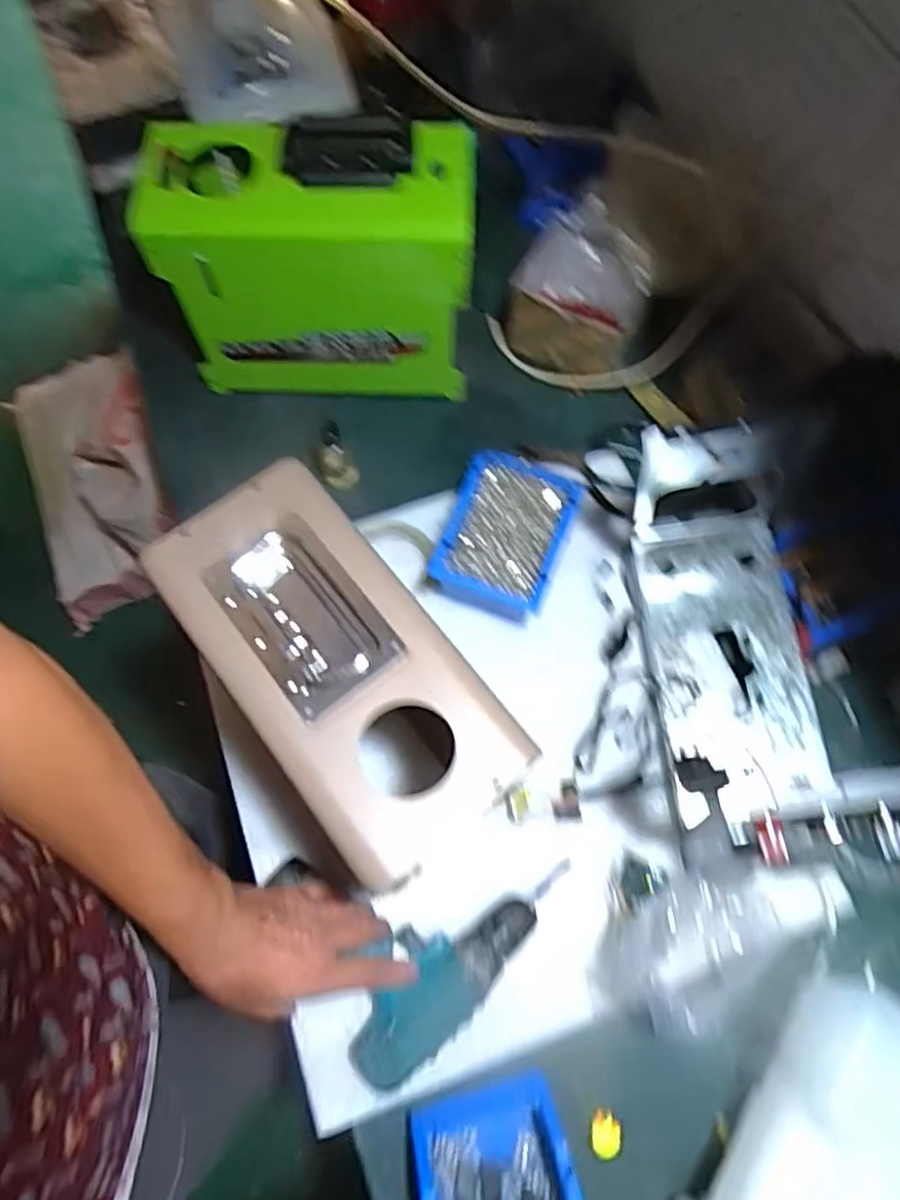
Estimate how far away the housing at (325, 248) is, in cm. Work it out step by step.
Endpoints: (125, 224), (474, 224)
Actual size: about 36.1 cm
Size in the image = 474 - 125 = 349 px
Focal length: about 720 px
Distance from the camera = focal length * actual size / size in the image = 720 * 36.1 / 349 = 74.5 cm
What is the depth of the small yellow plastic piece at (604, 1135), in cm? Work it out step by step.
Endpoints: (606, 1110), (606, 1161)
Actual size: about 4.2 cm
Size in the image = 1161 - 1110 = 51 px
Distance from the camera = focal length * actual size / size in the image = 720 * 4.2 / 51 = 59.3 cm
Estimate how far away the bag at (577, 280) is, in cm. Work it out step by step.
Endpoints: (595, 185), (594, 376)
Actual size: about 21.3 cm
Size in the image = sqrt((595 - 594)^2 + (376 - 185)^2) = 191 px
Distance from the camera = focal length * actual size / size in the image = 720 * 21.3 / 191 = 80.3 cm
